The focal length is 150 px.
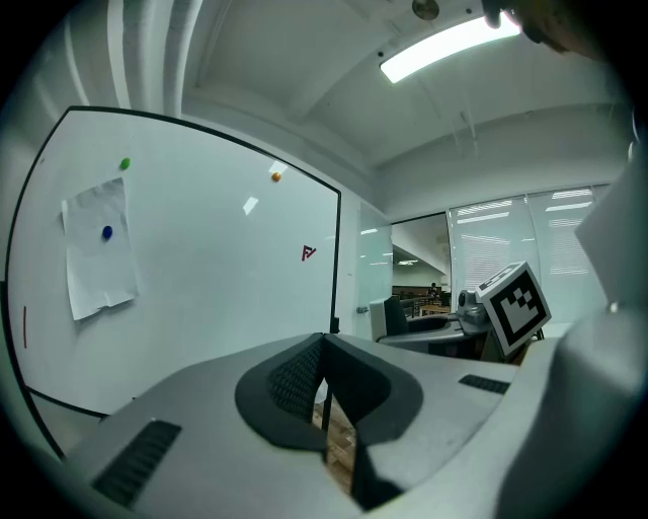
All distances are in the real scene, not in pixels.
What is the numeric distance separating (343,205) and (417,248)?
1.55 m

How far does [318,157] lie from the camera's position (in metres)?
1.85

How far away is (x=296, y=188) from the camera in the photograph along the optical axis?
0.54 metres

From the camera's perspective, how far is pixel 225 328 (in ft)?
1.16

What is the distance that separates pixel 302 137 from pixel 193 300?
2.20 metres

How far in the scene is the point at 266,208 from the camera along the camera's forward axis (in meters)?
0.46

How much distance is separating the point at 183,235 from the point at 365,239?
2.00 meters

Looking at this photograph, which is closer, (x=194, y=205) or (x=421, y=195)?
(x=194, y=205)

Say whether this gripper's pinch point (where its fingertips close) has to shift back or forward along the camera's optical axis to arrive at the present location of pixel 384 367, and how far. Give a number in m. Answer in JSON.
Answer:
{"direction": "back", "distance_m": 0.048}

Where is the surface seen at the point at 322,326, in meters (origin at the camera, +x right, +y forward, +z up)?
(-0.009, 0.573, -0.265)

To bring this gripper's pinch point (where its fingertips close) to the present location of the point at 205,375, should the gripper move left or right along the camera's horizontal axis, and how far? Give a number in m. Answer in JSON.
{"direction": "left", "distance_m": 0.061}

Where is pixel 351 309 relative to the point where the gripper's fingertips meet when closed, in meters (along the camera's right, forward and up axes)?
(0.318, 1.663, -0.547)

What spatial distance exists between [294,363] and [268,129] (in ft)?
6.98

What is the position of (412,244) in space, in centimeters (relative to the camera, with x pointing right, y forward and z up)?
(153.7, 245.8, 26.1)

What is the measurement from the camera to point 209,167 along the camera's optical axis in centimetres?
33.9

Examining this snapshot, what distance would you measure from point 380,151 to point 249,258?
293.7 cm

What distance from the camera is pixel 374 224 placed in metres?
2.27

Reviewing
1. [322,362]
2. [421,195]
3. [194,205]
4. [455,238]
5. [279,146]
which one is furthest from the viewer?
[421,195]

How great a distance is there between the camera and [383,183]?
2653mm

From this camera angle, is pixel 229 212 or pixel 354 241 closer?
pixel 229 212

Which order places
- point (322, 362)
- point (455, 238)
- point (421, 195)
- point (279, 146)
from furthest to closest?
point (421, 195) → point (455, 238) → point (279, 146) → point (322, 362)

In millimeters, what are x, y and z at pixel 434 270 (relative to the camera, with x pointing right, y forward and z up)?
(1822, 2214, -173)

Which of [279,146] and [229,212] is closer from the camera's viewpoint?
[229,212]

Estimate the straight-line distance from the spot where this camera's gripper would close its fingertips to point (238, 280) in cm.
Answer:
37.6

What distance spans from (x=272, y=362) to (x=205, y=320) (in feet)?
1.30

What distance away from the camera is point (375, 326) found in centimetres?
18.4

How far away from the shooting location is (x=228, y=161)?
0.38m
